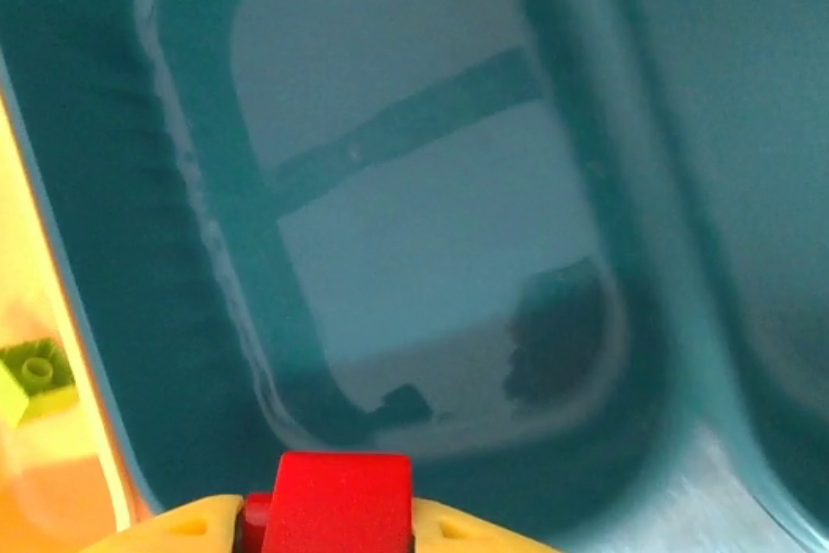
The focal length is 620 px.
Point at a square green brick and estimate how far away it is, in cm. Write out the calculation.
Position in the image: (26, 378)
Edges: (14, 346), (39, 416)
Span in pixels = √((39 - 14)² + (416 - 346)²) = 74 px
True span ≈ 3.3 cm
Distance from the camera = focal length · true span / span in pixels = 620 · 3.3 / 74 = 27.6 cm
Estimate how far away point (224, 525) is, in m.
0.080
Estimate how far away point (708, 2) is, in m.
0.159
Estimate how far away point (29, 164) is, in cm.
19.5
